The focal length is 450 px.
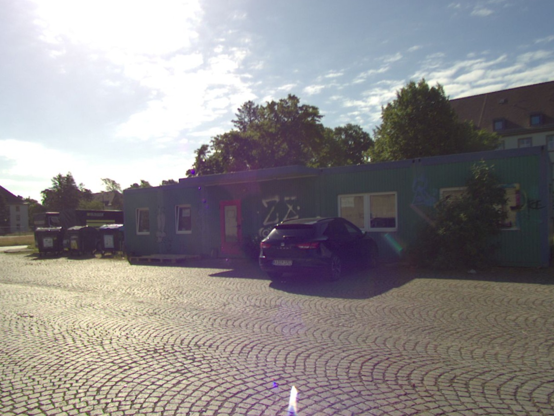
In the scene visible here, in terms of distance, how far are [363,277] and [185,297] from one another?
14.8 feet

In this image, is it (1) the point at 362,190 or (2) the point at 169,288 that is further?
(1) the point at 362,190

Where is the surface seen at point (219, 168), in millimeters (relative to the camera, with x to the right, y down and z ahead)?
(-5363, -3532, 41484)

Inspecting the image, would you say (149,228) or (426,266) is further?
(149,228)

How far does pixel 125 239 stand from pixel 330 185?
10.1 metres

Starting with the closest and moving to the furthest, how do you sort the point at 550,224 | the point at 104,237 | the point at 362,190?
the point at 550,224
the point at 362,190
the point at 104,237

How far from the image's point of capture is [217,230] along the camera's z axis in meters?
17.3

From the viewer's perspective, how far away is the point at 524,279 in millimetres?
10208

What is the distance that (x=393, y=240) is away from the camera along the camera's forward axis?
13.9 m

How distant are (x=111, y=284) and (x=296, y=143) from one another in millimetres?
32496

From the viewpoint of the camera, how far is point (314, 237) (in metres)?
10.1

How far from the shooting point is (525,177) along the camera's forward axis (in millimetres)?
12400

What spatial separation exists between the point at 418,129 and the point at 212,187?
29418 millimetres

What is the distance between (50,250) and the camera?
21638 millimetres

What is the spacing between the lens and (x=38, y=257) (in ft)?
71.4

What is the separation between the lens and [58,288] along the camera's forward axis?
36.4 ft

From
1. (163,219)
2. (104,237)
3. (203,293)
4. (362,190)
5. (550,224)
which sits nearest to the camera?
(203,293)

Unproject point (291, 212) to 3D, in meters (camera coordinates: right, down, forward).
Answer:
(0.47, 0.15, 15.63)

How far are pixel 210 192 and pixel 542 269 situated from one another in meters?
10.7

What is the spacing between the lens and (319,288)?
9.76 meters

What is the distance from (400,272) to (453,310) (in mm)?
4636

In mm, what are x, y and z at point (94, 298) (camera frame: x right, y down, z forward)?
(-3886, 1860, 9083)
